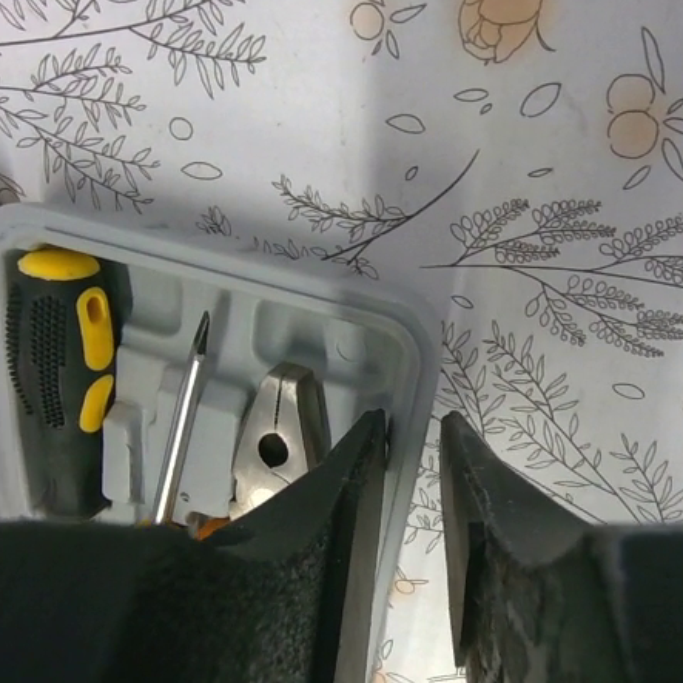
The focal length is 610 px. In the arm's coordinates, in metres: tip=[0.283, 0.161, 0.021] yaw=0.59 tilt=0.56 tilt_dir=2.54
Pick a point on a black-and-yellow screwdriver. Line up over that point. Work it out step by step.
Black-and-yellow screwdriver: at (59, 306)
Spot straight below the gripper: (420, 411)
Offset right in the picture ≈ -0.090 m
Offset up in the picture ≈ 0.028 m
Picture right, in the arm's axes = (cos(yaw), sin(yaw)) = (cos(0.59), sin(0.59)) = (0.831, 0.556)
Picture up, in the arm's axes = (-sin(yaw), cos(yaw)) = (-0.556, 0.831)
Move = offset right × picture right + offset up × picture up = -0.090 × (0.831, 0.556) + 0.028 × (-0.556, 0.831) = (-0.090, -0.027) m
New position = tip + move = (0.283, 0.161) + (-0.090, -0.027) = (0.193, 0.134) m
Distance to move = √((-0.090)² + (-0.027)²) = 0.094 m
Lined up before the move (within 0.02 m)? 0.094 ≥ 0.02, so no
